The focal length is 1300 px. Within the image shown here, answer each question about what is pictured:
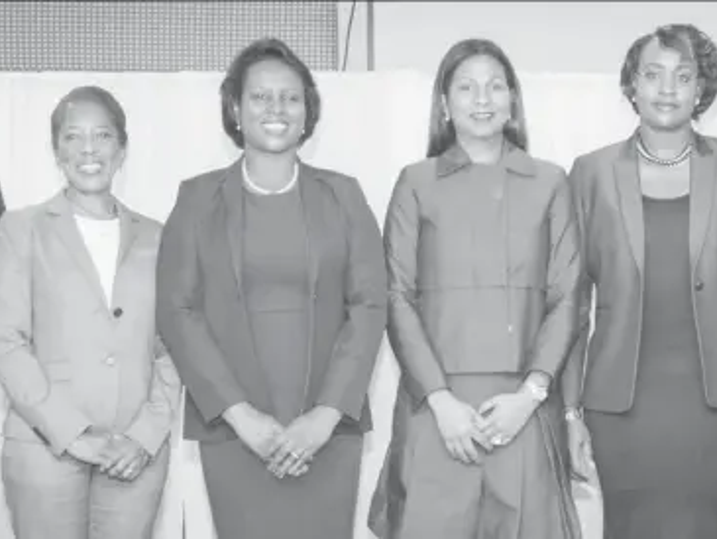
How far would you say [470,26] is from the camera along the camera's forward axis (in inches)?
244

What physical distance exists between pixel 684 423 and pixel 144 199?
6.32 ft

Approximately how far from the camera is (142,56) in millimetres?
5150

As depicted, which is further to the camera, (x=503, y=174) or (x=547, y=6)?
(x=547, y=6)

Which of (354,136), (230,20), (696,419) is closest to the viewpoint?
(696,419)

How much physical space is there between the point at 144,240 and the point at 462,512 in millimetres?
1072

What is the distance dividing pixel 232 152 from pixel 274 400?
1.28m

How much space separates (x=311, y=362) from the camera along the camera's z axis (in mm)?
3174

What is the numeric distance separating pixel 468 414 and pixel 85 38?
8.94 feet

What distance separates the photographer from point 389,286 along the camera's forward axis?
10.7ft

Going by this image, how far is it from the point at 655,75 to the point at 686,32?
0.15 metres

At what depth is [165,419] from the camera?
3.33m

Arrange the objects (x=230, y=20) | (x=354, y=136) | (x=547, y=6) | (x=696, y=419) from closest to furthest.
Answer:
(x=696, y=419) → (x=354, y=136) → (x=230, y=20) → (x=547, y=6)

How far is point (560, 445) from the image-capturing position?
10.5 feet

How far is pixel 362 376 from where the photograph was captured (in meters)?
3.16

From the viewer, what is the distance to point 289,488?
3.18 m

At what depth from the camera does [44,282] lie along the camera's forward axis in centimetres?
331

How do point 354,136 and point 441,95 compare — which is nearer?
point 441,95

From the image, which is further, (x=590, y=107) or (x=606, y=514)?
(x=590, y=107)

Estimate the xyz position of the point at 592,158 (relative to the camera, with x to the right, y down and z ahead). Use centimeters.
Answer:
(61, -29, 336)

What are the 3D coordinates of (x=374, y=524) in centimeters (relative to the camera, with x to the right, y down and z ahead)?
(4, 64, 326)

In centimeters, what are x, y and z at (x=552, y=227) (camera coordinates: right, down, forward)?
(49, -11, 325)

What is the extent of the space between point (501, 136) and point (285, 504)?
3.56 feet
